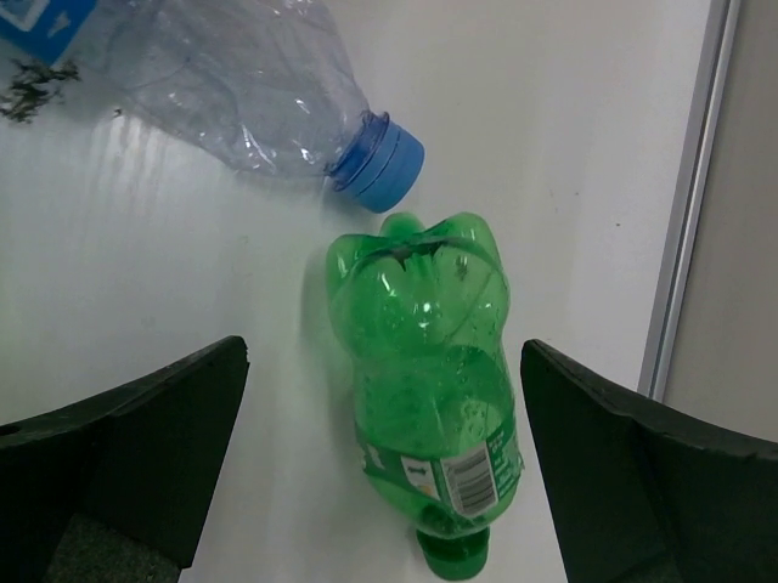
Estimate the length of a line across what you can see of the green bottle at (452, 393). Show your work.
Actual span ≈ 5.4 cm
Opposite edges: (355, 407), (510, 385)
Span in pixels = √((510 − 355)² + (407 − 385)²) = 157 px
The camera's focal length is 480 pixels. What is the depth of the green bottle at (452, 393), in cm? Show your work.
Depth = focal length × actual span / span in pixels = 480 × 5.4 / 157 = 16.5 cm
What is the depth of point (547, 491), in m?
0.121
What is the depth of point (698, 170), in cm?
30.4
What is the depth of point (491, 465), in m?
0.162
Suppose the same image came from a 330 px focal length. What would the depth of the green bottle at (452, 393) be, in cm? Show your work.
Depth = focal length × actual span / span in pixels = 330 × 5.4 / 157 = 11.4 cm
